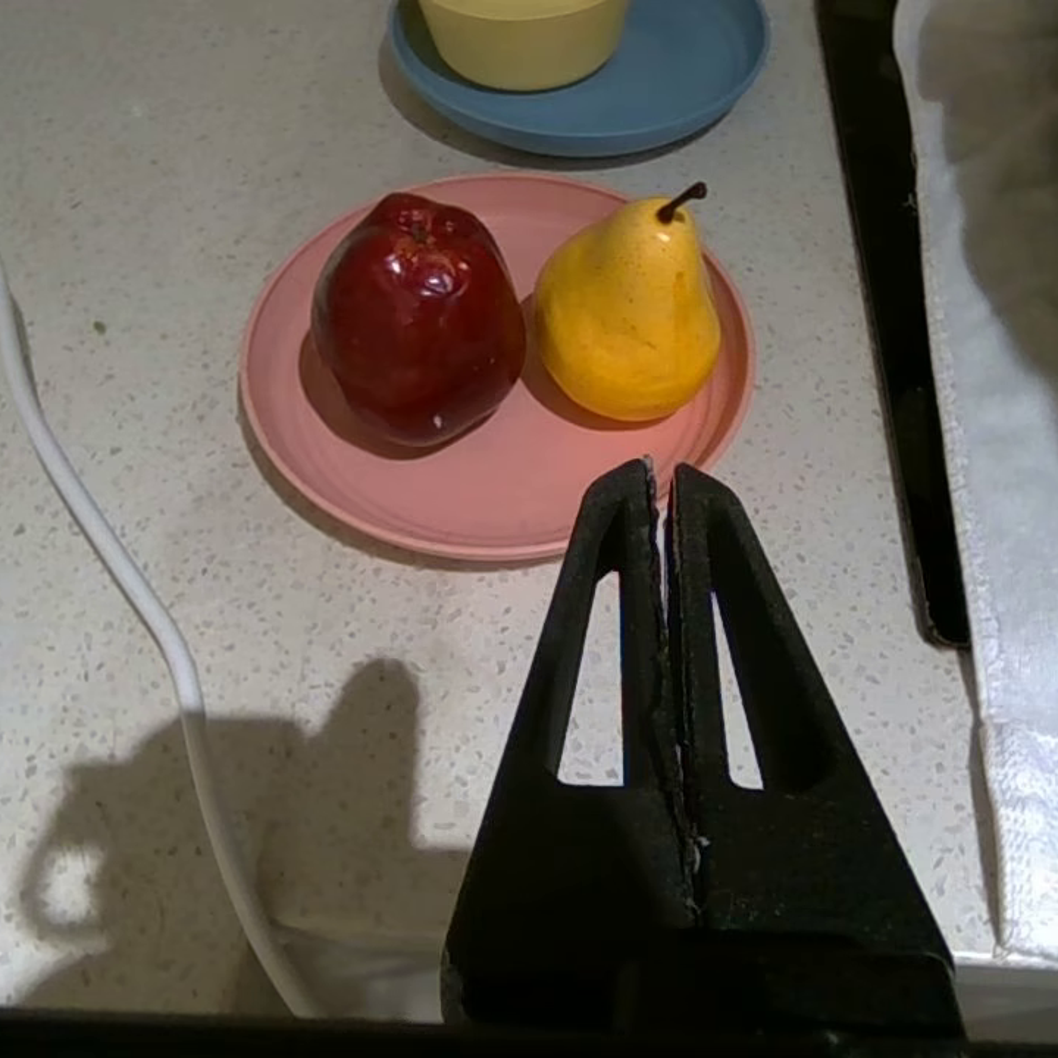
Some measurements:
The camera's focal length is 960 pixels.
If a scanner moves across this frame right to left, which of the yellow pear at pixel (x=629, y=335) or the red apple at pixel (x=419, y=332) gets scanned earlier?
the yellow pear
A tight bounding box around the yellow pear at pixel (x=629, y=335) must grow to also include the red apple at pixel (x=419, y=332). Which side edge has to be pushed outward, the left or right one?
left
